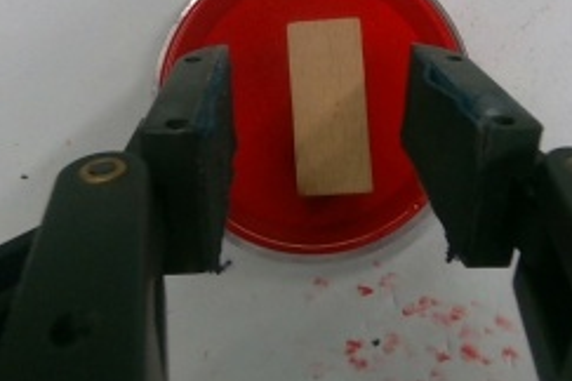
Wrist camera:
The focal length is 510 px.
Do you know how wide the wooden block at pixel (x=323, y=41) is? 15 mm
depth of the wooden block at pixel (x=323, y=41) It's roughly 103 mm from the lens.
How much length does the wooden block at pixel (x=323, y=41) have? That's around 35 mm.
